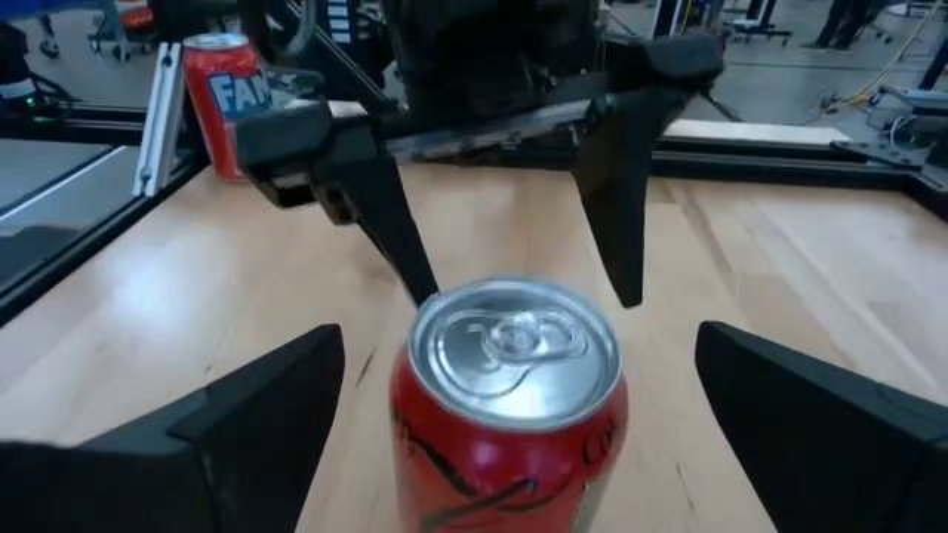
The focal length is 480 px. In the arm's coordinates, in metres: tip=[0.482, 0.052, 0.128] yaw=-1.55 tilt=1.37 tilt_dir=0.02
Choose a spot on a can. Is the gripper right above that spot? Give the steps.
Can: pixel (511, 407)
Where the gripper would land: (514, 369)
Error right in the image ≈ -0.001 m
Error up in the image ≈ -0.010 m
Image right, in the arm's axes = (cos(yaw), sin(yaw)) = (cos(-1.55), sin(-1.55)) = (0.021, -1.000)
Image up, in the arm's axes = (-sin(yaw), cos(yaw)) = (1.000, 0.021)
Move = error right × image right + error up × image up = -0.001 × (0.021, -1.000) + (-0.010) × (1.000, 0.021) = (-0.010, 0.001) m
New position = tip + move = (0.482, 0.052) + (-0.010, 0.001) = (0.472, 0.053) m
Length of the move = √((-0.010)² + 0.001²) = 0.010 m
Lined up (within 0.02 m)? 0.010 < 0.02, so yes
